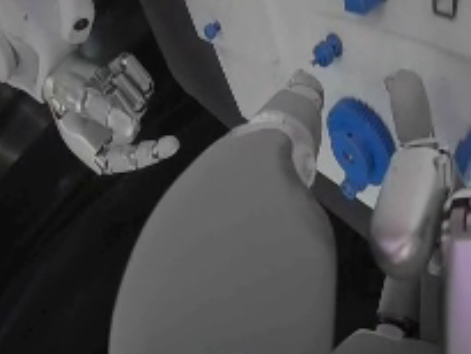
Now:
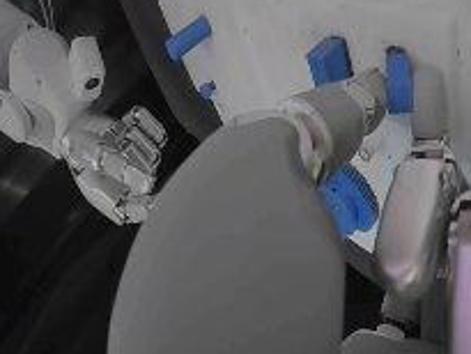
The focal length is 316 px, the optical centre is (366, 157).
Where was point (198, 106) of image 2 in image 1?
[196, 57]
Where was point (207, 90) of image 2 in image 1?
[210, 32]
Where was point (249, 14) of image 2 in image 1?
out of view
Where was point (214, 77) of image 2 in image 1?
[219, 14]
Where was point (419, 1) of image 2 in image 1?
out of view
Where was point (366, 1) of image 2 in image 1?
out of view
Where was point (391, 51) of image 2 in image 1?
out of view
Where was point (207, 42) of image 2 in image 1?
out of view
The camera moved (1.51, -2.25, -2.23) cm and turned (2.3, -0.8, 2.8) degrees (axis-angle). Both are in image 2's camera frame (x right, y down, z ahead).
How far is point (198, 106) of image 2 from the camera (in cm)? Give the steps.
In image 1: (196, 57)
Lens distortion: too large to triangulate
Depth: about 42.5 cm
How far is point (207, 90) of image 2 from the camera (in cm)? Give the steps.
In image 1: (210, 32)
Lens distortion: too large to triangulate
Depth: about 29.1 cm
